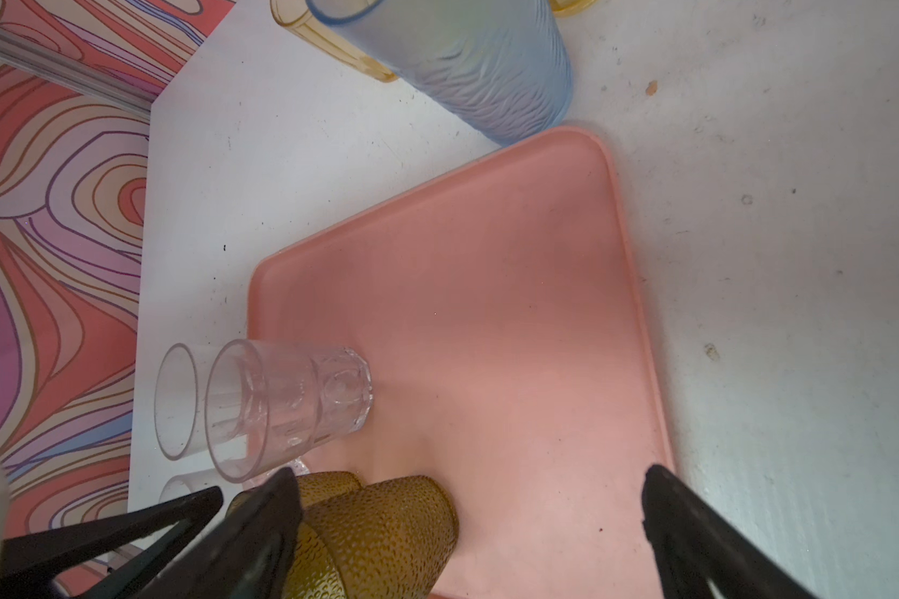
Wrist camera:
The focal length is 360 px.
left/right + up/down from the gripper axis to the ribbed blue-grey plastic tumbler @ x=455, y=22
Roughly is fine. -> left by 1 centimeter, up by 11 centimeters
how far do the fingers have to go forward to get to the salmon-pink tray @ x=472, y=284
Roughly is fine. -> 16 centimeters
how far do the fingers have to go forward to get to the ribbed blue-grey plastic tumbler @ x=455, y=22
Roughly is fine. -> 10 centimeters
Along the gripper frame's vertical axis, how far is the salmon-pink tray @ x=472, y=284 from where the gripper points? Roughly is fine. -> down by 3 centimeters
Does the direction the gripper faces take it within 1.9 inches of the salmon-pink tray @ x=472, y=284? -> yes
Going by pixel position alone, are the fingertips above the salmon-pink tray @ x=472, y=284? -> no
